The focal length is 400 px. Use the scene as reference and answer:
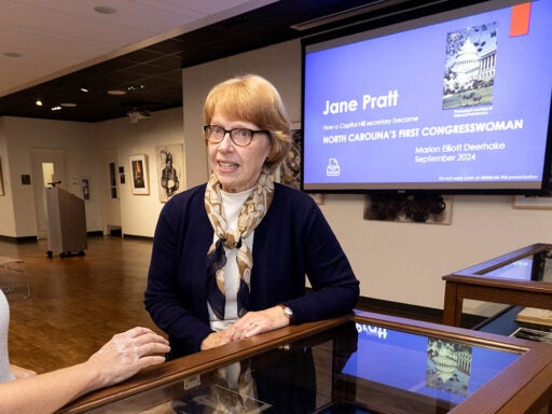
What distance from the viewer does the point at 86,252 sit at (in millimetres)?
7950

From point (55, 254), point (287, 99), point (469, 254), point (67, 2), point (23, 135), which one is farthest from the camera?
point (23, 135)

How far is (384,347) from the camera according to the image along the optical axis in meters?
1.10

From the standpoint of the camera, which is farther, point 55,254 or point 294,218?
point 55,254

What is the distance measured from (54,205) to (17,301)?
10.2 ft

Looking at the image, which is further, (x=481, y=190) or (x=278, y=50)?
(x=278, y=50)

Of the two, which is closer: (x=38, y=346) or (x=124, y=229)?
(x=38, y=346)

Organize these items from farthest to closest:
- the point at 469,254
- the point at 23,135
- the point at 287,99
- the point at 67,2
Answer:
the point at 23,135 → the point at 287,99 → the point at 469,254 → the point at 67,2

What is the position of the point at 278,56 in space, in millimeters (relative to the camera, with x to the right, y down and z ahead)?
(16, -1724, 4662)

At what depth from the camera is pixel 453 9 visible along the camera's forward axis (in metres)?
3.53

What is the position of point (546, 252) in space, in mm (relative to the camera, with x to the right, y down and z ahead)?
(1544, 265, 2520)

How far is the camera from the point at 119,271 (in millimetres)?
6235

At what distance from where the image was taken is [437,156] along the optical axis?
3.69 meters

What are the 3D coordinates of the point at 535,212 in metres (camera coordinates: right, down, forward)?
(2.06, 0.05, 3.49)

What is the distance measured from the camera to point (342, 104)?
13.5 ft

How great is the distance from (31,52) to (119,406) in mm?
4985

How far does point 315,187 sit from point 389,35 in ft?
5.24

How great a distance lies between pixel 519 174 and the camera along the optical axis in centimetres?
339

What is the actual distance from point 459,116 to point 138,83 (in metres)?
4.89

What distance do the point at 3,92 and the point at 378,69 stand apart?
6451 mm

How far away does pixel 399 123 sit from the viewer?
12.6ft

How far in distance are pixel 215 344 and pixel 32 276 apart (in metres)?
5.95

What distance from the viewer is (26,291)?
197 inches
